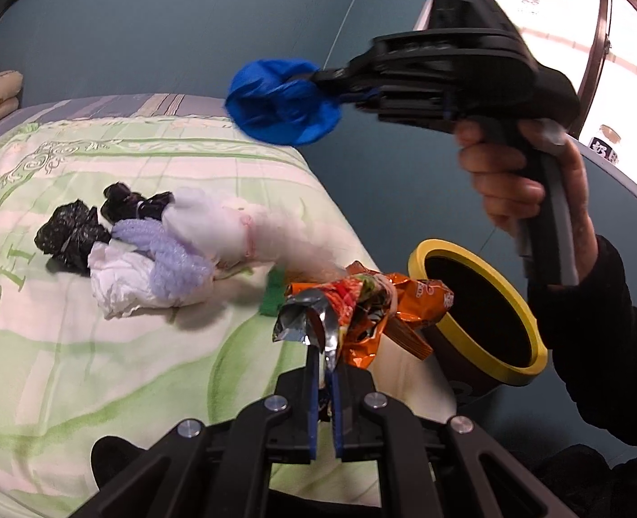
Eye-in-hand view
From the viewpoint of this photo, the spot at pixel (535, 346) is 31.6 cm away.
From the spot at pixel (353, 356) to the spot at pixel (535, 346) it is 37.7 cm.
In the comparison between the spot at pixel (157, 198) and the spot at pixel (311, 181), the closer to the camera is the spot at pixel (157, 198).
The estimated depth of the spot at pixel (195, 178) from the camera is 40.9 cm.
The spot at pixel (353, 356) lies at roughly 13.3 cm from the camera.
